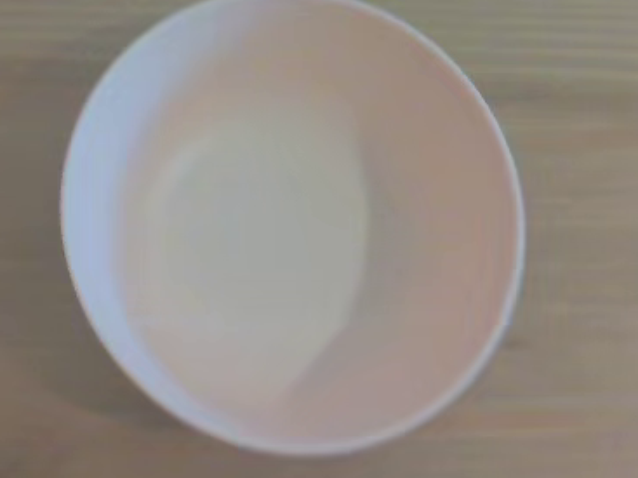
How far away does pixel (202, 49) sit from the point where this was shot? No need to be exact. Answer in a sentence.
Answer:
From the lens, pixel (202, 49) is about 13 inches away.
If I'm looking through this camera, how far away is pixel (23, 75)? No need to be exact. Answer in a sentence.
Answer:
Relative to the camera, pixel (23, 75) sits at a depth of 13 inches.
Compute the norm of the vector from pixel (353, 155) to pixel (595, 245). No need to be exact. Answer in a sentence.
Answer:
A string stretched from pixel (353, 155) to pixel (595, 245) would measure 3 inches.
